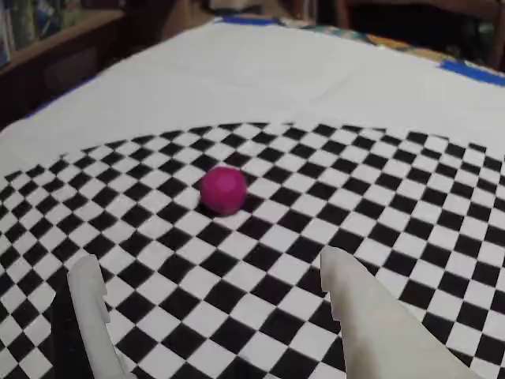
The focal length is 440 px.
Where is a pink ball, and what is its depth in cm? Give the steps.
Pixel: (223, 185)
Endpoints: (223, 167), (223, 215)
Apparent size = 215 - 167 = 48 px
Physical size ≈ 3.3 cm
Distance = focal length * physical size / apparent size = 440 * 3.3 / 48 = 30.2 cm
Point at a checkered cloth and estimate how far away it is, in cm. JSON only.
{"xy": [213, 296], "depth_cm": 25.4}
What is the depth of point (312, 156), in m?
0.37
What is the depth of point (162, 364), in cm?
21.2
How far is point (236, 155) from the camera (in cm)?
37.3
